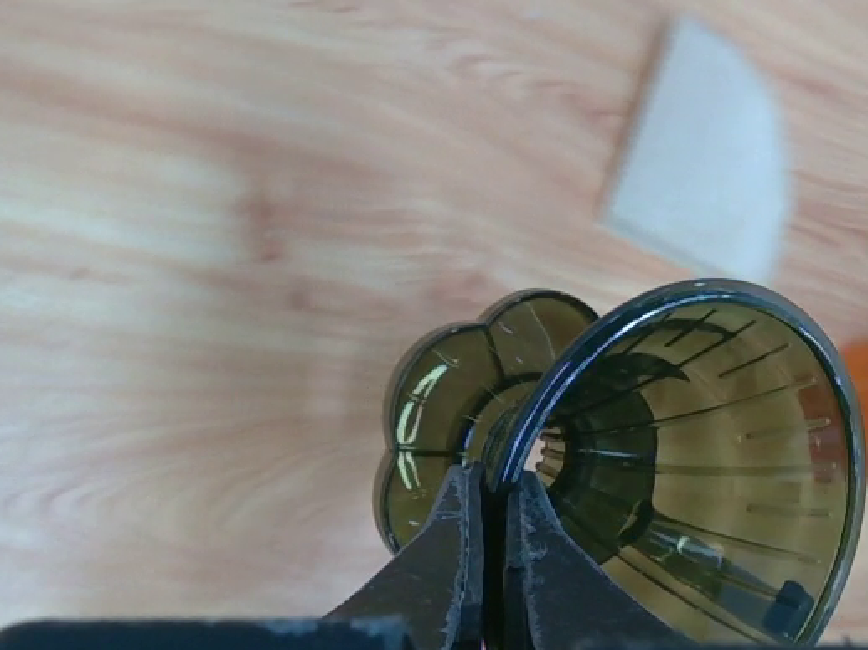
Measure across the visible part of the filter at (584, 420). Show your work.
Real size ≈ 11.9 cm
Opposite edges: (399, 367), (862, 501)
Size in the image = √((862 − 399)² + (501 − 367)²) = 482 px
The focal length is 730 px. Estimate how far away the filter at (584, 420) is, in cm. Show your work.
Depth = focal length × real size ÷ size in the image = 730 × 11.9 ÷ 482 = 18.0 cm
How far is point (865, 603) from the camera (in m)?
0.455
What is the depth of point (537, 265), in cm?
34.1
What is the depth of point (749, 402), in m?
0.182
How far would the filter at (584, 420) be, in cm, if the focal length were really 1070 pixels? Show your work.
Depth = focal length × real size ÷ size in the image = 1070 × 11.9 ÷ 482 = 26.4 cm
